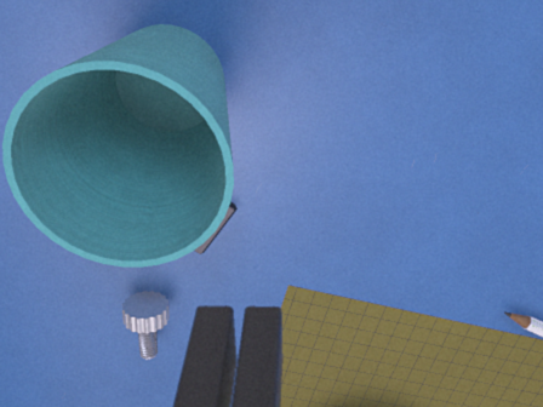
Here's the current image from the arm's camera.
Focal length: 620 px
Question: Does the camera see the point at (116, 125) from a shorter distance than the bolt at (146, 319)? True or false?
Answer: True

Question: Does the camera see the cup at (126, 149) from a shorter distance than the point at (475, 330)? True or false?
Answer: True

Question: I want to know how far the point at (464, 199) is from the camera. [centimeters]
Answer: Around 36.9 cm

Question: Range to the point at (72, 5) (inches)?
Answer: Around 12.6 in

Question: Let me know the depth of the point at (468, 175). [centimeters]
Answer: Around 36.1 cm

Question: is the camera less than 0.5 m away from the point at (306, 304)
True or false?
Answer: True

